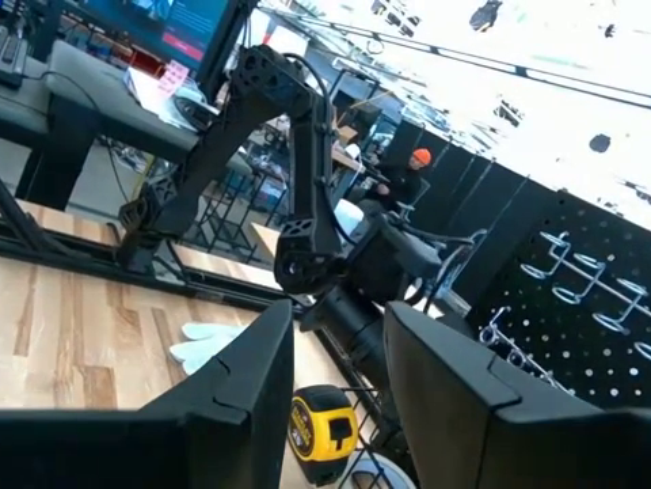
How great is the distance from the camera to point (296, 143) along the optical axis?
0.506 m

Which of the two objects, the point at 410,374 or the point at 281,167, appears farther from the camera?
the point at 281,167

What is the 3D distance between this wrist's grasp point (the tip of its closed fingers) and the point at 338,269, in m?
0.335

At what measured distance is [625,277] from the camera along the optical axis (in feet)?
1.353

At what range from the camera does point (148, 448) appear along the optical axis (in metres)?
0.034

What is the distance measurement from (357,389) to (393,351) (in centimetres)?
67.7

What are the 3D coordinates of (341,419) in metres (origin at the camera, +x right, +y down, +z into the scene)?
(0.015, 0.172, 0.434)

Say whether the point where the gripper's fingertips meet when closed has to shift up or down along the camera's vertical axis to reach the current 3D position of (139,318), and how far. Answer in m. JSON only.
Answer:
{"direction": "down", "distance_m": 0.086}

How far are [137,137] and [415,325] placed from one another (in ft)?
3.071

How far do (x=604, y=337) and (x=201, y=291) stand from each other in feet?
1.866

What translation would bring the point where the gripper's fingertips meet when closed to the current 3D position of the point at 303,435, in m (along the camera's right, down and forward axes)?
(-0.027, 0.174, 0.334)

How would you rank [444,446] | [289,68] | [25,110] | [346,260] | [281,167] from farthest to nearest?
[281,167]
[25,110]
[289,68]
[346,260]
[444,446]

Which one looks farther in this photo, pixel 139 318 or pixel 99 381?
pixel 139 318

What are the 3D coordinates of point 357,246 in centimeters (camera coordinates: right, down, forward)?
(3.2, 0.2, 44.9)

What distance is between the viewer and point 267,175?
9.433ft

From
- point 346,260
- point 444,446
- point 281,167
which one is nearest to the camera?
point 444,446

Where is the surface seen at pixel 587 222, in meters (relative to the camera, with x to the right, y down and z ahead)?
(0.263, -0.022, 0.454)

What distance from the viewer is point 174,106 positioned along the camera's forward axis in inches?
43.01

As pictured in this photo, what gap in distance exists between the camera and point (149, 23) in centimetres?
98.1

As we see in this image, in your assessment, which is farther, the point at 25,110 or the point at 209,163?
the point at 25,110

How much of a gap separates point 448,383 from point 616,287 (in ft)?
1.373

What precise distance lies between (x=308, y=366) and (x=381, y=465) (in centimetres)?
24.5

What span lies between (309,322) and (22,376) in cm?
29.8

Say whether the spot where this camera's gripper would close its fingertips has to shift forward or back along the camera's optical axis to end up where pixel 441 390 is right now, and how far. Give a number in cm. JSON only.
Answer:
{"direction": "back", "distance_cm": 3.3}

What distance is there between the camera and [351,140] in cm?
317.3

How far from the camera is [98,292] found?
0.606 m

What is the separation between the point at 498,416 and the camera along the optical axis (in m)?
0.059
